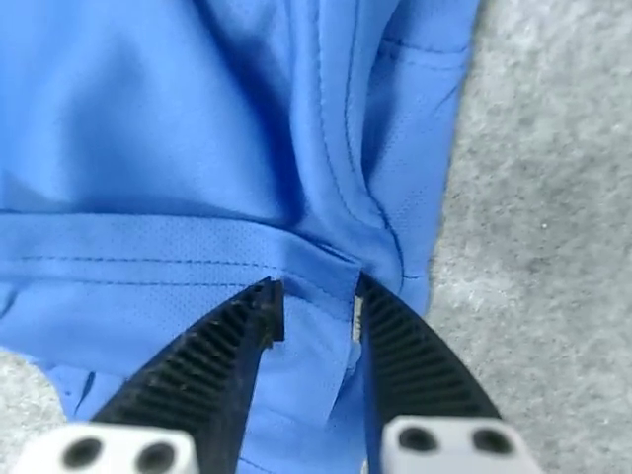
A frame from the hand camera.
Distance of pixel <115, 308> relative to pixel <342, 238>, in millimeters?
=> ~67mm
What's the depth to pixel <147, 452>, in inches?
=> Looks like 2.9in.
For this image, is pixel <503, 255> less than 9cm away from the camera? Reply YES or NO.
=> NO
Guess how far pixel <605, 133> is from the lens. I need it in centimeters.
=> Around 11.3cm.
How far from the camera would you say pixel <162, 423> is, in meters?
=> That's 0.081m.
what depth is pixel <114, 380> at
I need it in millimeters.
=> Maybe 151mm.
